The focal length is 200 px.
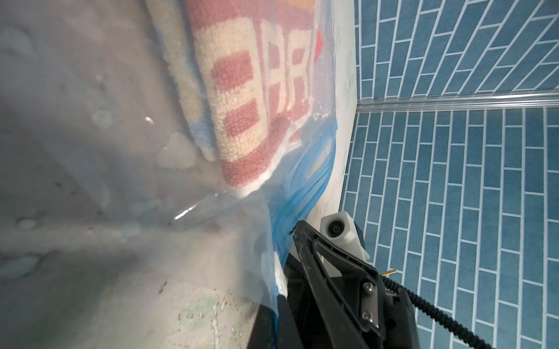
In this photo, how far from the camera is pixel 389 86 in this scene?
0.67 metres

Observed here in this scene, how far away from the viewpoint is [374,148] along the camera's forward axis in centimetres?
74.0

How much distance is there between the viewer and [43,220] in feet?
0.19

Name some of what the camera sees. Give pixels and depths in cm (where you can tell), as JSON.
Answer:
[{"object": "orange towel", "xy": [242, 99]}, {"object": "vacuum bag", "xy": [193, 211], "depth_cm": 10.4}]

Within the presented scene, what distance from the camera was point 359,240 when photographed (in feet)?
0.62

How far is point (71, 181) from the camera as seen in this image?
0.06 meters

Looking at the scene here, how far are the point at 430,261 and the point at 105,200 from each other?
30.60 inches

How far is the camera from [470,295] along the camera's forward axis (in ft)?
1.76

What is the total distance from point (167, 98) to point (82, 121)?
1.15 inches

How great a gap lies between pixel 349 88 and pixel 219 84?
0.53 meters

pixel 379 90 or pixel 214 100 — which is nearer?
pixel 214 100

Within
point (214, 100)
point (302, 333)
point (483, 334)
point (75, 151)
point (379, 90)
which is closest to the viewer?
point (75, 151)

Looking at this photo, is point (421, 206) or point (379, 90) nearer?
point (421, 206)

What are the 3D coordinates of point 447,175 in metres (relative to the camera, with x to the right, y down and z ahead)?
(0.556, -0.034, 0.621)

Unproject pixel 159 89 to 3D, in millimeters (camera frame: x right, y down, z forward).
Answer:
(-45, -36, 78)

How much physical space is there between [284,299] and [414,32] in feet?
2.20

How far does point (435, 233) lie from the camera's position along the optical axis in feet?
1.97

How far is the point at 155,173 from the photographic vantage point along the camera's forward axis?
0.08m
